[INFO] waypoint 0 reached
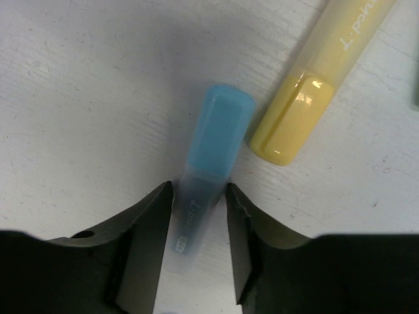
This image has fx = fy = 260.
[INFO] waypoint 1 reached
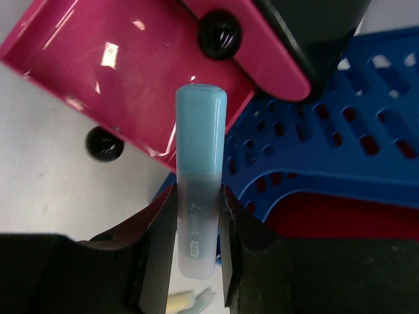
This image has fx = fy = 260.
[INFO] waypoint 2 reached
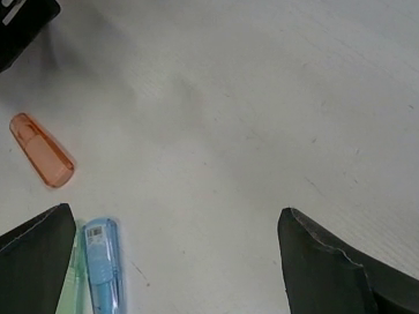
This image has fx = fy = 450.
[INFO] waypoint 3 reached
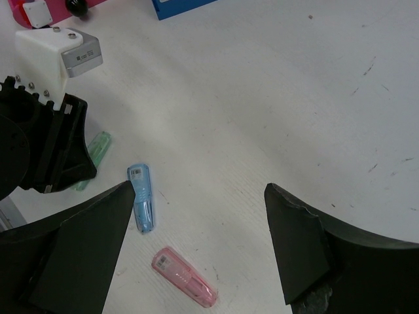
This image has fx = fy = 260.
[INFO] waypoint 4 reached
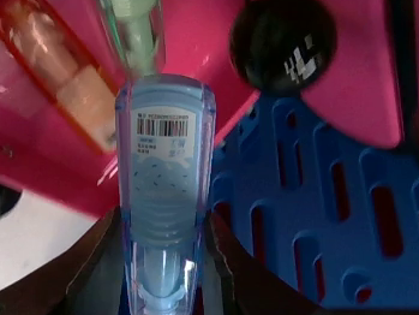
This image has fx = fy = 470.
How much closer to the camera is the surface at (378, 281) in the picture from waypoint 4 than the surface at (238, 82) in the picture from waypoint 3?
0.144 m
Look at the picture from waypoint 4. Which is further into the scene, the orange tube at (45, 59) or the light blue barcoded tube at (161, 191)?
the orange tube
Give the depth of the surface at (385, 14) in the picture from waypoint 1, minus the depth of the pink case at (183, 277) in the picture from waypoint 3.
0.188 m
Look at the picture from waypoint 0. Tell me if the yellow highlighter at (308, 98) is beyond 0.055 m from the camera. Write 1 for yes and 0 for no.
1
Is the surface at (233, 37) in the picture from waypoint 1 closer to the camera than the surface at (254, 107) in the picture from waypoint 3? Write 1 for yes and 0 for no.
1
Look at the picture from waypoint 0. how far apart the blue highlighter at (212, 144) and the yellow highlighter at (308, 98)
0.048 m
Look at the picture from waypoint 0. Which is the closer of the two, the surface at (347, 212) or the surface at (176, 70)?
the surface at (176, 70)
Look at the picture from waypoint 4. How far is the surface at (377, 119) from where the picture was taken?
0.173 m
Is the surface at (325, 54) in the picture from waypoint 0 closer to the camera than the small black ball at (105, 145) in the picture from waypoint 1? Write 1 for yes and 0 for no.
1
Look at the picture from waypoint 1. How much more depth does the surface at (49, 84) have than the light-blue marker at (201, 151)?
0.070 m
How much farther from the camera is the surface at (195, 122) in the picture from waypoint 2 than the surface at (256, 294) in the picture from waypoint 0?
0.292 m
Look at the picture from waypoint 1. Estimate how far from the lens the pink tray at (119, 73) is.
0.223 m
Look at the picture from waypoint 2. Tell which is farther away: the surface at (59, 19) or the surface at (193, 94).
the surface at (59, 19)
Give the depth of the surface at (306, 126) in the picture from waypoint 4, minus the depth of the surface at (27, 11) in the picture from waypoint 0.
0.130 m
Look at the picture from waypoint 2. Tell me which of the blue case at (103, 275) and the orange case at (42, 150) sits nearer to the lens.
the blue case
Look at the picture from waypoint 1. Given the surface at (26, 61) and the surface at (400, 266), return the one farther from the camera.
the surface at (26, 61)
